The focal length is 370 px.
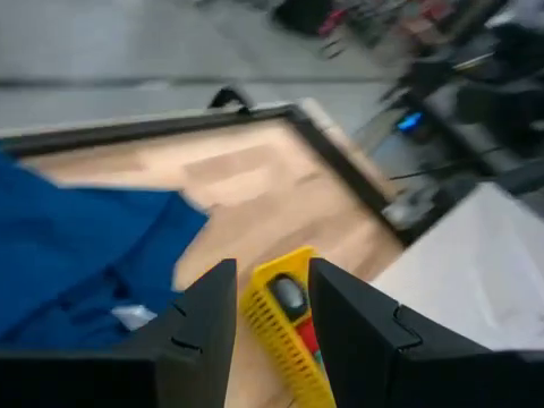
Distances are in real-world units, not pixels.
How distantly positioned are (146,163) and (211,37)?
283.0cm

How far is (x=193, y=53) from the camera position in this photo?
261.6cm

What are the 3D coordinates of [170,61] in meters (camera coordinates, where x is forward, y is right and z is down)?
(2.374, -0.672, -0.937)

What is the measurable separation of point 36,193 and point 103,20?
2.400 meters

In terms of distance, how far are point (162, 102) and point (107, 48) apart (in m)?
0.489

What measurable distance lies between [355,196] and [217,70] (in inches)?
85.95

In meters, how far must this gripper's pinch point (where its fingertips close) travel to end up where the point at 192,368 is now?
0.061

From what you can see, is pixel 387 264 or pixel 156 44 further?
pixel 156 44

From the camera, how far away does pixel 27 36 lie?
1.764 metres

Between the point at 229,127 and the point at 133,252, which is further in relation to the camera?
the point at 229,127

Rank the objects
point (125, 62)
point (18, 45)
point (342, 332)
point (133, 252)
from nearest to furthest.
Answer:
point (342, 332)
point (133, 252)
point (18, 45)
point (125, 62)

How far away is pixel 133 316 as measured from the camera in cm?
28.8

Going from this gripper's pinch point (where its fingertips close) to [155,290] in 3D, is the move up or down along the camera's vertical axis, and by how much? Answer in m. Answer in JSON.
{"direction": "down", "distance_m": 0.061}

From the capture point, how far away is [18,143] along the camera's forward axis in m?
0.354

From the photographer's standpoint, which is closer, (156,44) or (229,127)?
(229,127)

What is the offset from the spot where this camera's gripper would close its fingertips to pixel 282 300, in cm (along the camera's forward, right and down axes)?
(27.4, 0.9, 8.1)

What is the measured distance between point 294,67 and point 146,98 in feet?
6.542

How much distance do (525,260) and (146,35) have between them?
8.421 feet

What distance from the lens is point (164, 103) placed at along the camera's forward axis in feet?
6.715

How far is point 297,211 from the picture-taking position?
2.018ft

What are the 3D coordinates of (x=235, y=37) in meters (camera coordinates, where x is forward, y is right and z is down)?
(3.238, -0.332, -1.470)

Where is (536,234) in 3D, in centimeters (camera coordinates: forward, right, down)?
(49.1, 33.5, 3.8)

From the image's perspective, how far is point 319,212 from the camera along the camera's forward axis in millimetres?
652

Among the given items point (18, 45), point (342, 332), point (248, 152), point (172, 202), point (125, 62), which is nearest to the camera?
point (342, 332)

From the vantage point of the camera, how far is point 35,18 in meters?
1.890

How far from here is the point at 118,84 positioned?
1924mm

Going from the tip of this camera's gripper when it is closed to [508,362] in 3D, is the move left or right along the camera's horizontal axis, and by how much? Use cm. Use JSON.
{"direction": "right", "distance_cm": 2.4}
